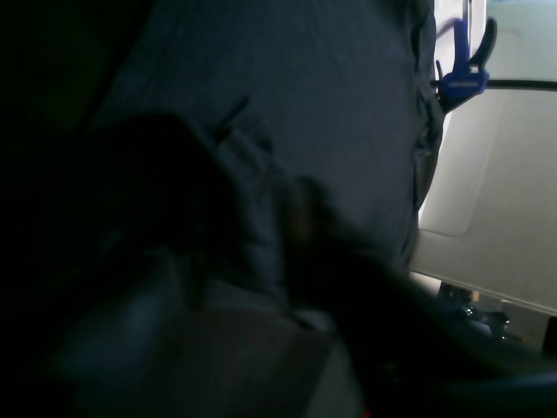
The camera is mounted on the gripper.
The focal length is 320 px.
The surface at (533, 277) from the surface at (440, 175), distance?
30.4 centimeters

The surface at (423, 197) from the surface at (351, 37), distance?
52.7 centimeters

The surface at (483, 110) from the surface at (378, 118), distance?
60.1 centimeters

What's the depth of the surface at (533, 277) in this frame?
74.2 centimeters

